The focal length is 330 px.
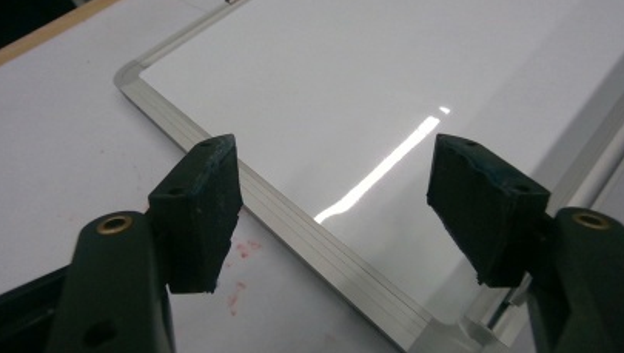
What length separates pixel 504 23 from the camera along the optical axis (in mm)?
216

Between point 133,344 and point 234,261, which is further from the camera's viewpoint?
point 234,261

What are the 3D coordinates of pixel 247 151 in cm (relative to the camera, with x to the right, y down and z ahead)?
(-3.7, -1.4, 19.3)

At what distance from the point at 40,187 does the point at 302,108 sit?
175mm

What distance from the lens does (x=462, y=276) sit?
0.447 feet

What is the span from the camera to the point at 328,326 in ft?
0.452

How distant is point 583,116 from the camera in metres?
0.168

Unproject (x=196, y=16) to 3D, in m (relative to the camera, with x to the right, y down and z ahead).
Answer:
(-0.108, -0.150, 0.314)

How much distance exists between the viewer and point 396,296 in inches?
5.07

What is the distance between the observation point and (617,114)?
16.4cm

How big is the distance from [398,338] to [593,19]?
0.229 metres

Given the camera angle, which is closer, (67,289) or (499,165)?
(67,289)

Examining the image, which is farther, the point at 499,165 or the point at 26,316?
the point at 499,165

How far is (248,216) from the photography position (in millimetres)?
175

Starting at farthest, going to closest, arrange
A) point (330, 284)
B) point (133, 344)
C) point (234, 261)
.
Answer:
1. point (234, 261)
2. point (330, 284)
3. point (133, 344)

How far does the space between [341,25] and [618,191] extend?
0.195 m

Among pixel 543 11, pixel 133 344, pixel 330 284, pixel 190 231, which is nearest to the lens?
pixel 133 344

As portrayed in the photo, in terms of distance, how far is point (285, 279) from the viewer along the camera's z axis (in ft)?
0.500

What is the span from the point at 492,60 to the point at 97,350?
228 mm

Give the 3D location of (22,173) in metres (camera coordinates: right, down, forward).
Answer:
(-0.195, -0.002, 0.225)

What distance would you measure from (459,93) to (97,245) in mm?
190

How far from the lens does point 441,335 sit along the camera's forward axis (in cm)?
11.8

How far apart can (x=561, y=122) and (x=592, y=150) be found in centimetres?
2.1
